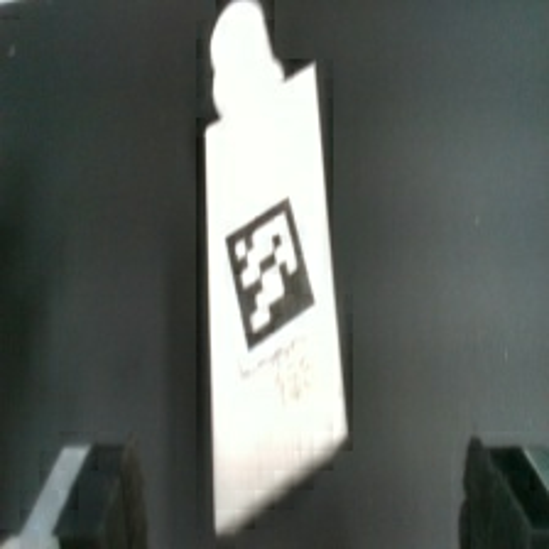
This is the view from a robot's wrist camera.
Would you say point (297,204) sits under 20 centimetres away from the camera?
yes
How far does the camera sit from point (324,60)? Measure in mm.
162 millimetres
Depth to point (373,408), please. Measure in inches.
5.3 inches
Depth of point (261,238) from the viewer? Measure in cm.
10.9 centimetres
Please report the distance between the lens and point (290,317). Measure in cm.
10.4 centimetres
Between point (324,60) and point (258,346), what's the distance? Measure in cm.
8.9 centimetres
